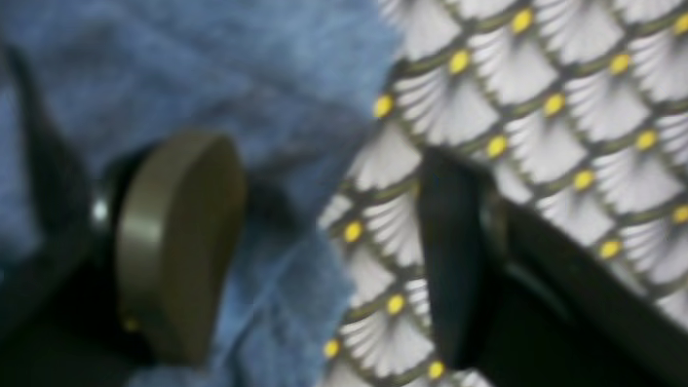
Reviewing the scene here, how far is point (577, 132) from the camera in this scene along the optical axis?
18.4 cm

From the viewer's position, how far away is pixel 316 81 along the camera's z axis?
0.386 feet

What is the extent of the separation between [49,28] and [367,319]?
4.76 inches

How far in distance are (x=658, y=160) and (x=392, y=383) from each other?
0.12m

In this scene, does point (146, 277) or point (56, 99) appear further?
point (56, 99)

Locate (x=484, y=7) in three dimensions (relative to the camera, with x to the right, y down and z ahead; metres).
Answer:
(0.042, -0.056, 0.167)

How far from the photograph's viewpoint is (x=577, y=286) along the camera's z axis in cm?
7.3

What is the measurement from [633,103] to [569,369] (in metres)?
0.15

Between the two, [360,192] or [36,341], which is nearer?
[36,341]

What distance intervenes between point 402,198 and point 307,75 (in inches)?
2.56

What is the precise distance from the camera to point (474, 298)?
0.09 meters

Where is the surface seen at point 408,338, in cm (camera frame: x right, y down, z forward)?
(2.2, 4.9, 17.9)

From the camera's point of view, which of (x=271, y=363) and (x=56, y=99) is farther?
(x=271, y=363)

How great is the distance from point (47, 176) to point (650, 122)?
0.19 meters

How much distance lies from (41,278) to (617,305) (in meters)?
0.08

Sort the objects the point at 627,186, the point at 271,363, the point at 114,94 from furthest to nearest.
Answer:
the point at 627,186
the point at 271,363
the point at 114,94

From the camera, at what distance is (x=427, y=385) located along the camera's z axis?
18.5 centimetres

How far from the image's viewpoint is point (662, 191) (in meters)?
0.20

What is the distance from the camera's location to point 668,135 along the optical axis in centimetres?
19.6

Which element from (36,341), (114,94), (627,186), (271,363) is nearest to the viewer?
(36,341)

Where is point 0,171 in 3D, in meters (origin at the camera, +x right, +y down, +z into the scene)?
(-0.076, -0.005, 0.114)

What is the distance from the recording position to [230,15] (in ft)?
0.37

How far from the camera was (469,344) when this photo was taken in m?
0.09
